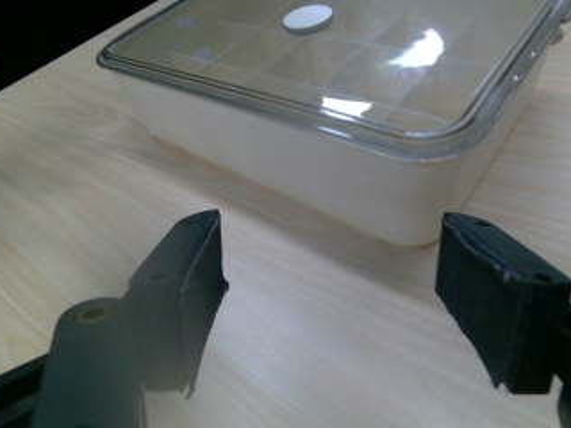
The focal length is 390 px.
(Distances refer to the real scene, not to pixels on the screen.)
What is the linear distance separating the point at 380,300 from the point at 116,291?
0.163 m

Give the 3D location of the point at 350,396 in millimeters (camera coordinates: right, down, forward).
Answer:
(30, 84, 177)

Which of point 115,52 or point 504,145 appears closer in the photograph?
point 504,145

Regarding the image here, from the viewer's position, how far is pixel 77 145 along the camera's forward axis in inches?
14.90

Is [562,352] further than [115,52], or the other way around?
[115,52]

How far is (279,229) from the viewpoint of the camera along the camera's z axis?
25.3 centimetres

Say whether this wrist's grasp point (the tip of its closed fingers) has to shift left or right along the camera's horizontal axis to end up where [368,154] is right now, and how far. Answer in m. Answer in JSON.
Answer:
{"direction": "right", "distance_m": 0.026}

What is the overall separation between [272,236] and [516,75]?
158 millimetres

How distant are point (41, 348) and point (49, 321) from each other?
0.058 ft

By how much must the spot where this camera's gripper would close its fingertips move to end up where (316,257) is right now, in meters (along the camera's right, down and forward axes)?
(0.007, 0.020, 0.120)

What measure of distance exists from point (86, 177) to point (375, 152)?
0.890 ft

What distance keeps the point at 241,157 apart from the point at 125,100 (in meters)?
0.225

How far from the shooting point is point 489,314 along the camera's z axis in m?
0.077

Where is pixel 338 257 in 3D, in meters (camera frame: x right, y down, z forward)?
(0.031, 0.026, 0.229)

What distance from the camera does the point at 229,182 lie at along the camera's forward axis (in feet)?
0.961

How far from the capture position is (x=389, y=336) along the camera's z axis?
0.629 feet

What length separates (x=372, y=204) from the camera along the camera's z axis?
0.675 ft

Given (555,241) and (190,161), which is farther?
(190,161)

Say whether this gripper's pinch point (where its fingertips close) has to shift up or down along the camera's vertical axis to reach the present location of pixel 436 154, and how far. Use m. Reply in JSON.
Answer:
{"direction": "up", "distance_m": 0.031}

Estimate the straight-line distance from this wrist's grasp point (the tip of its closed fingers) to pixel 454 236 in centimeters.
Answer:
3.6

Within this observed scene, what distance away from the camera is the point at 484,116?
0.162 meters

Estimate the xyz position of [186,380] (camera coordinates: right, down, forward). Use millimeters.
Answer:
(-19, 32, 74)

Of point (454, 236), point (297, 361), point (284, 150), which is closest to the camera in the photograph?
point (454, 236)

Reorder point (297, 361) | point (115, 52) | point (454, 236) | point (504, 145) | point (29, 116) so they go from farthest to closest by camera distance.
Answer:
point (29, 116), point (115, 52), point (504, 145), point (297, 361), point (454, 236)

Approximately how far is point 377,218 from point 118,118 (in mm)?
302

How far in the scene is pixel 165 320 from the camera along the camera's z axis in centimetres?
7.0

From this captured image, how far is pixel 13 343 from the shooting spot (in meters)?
0.238
